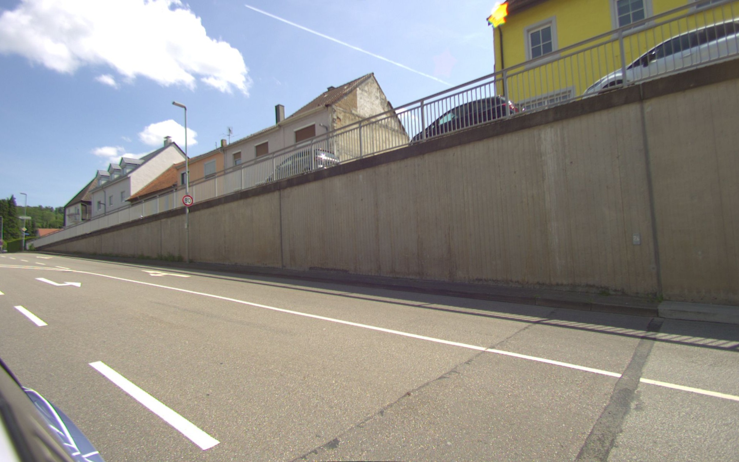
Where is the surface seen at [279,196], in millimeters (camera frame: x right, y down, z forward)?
(-3414, -1296, 15500)

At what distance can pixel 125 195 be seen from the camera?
4624cm

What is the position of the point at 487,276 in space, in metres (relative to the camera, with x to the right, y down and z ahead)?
(3.12, 1.15, 9.69)

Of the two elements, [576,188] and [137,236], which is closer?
[576,188]

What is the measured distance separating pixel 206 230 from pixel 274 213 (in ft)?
19.2

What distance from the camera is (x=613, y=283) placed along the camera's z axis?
7905 millimetres

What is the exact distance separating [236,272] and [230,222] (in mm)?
2595

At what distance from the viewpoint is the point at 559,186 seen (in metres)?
8.63

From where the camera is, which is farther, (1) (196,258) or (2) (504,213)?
(1) (196,258)

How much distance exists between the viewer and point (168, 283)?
13.8m

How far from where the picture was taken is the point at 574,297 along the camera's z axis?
314 inches

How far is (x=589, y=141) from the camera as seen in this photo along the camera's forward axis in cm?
823

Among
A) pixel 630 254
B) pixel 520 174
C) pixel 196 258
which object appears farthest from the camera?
pixel 196 258

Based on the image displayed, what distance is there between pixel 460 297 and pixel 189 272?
1403cm

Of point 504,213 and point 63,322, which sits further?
point 504,213

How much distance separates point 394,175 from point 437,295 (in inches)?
157

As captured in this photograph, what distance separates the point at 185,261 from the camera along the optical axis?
20972mm

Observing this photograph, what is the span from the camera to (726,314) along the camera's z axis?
20.6 ft

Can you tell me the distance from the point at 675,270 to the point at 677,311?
1.14m

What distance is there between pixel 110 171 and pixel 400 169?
2022 inches

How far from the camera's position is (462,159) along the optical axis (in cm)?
1019

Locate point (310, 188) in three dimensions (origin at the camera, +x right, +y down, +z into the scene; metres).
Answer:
(-1.99, -1.50, 14.24)

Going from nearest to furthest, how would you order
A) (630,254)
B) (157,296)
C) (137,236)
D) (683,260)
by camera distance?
(683,260), (630,254), (157,296), (137,236)
